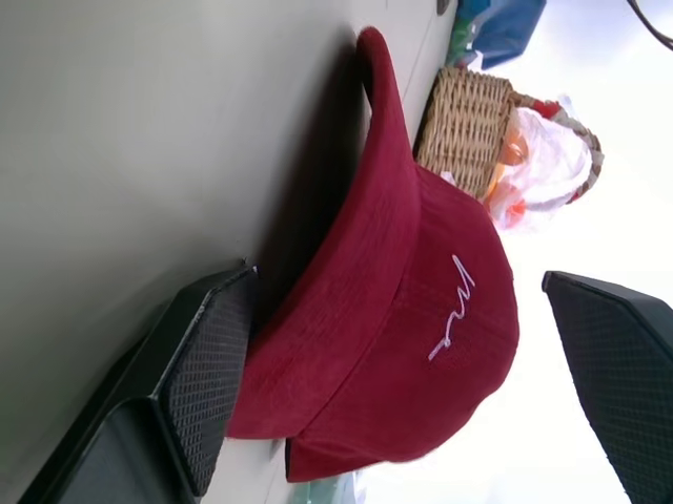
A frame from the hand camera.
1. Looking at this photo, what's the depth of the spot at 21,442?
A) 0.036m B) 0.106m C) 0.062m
C)
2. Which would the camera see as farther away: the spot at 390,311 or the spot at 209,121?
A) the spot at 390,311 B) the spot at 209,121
A)
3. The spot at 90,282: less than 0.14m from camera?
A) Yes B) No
A)
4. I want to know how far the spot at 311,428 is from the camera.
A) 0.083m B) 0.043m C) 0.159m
C)
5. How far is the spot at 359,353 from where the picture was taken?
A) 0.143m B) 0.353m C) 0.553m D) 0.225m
A)
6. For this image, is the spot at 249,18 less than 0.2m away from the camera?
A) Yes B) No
A)
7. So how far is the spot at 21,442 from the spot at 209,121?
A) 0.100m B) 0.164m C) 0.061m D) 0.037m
C)
